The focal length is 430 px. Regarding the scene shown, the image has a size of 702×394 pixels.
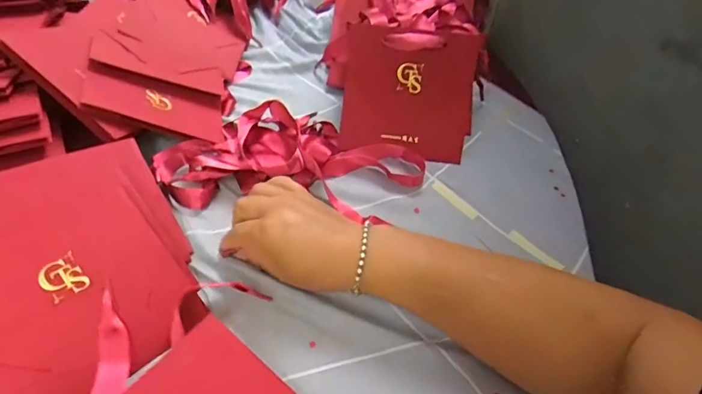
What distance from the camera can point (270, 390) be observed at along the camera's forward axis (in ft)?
0.99

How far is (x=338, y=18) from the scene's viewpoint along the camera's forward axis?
2.014 feet

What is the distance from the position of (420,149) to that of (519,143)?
127mm

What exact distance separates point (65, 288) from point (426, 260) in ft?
0.88

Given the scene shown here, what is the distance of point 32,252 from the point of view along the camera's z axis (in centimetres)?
32.6

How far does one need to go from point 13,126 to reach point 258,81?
0.27 meters

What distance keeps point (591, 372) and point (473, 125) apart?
0.33 m

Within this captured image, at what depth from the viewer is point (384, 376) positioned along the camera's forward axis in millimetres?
322

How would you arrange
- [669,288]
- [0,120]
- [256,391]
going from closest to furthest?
[256,391], [0,120], [669,288]

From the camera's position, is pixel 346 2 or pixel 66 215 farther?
pixel 346 2

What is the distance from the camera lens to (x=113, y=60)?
0.46 m

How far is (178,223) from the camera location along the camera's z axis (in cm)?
39.6

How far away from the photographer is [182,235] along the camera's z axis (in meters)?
0.39

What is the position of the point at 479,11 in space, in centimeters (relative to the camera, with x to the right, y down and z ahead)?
(20.3, -29.3, 67.7)

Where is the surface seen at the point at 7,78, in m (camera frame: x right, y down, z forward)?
(-0.330, -0.113, 0.412)

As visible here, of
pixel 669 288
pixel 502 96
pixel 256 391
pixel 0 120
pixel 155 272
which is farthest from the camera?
pixel 669 288

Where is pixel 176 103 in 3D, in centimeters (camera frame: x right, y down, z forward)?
(-19.5, -10.4, 47.9)

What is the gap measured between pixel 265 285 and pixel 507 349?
19.8cm

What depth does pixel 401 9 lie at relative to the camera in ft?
1.86

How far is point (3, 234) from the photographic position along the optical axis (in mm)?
331

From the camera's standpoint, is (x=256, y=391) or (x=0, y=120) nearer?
(x=256, y=391)

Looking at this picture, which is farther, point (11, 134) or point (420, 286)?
point (11, 134)

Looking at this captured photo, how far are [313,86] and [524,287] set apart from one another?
379 millimetres
